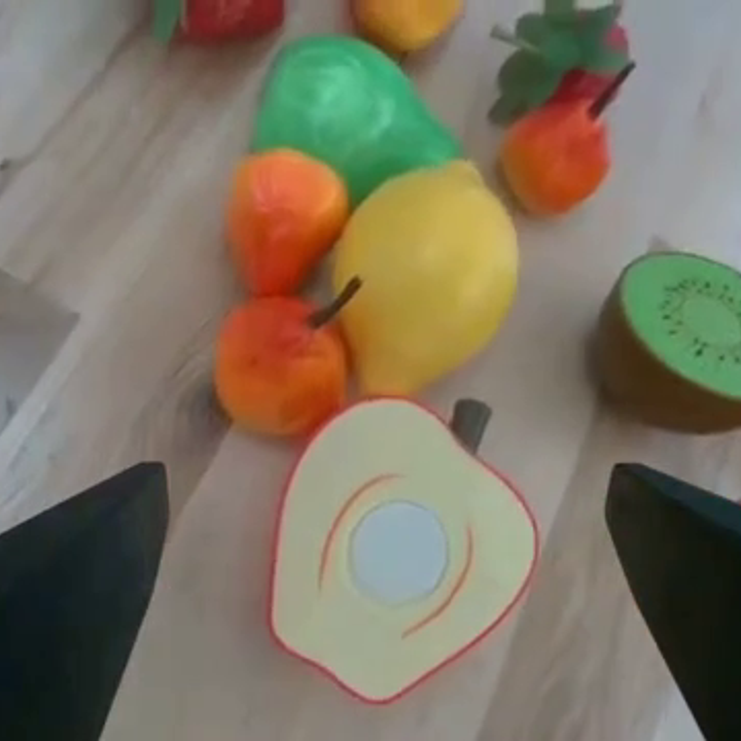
**Question:** If the image were rotated 180 degrees, which side would the halved kiwi be on, right or left?
**Answer:** left

**Question:** If air were blown at the halved kiwi from the outside inward toward the photo's middle, which way would the halved kiwi be pushed, right or left?
**Answer:** left

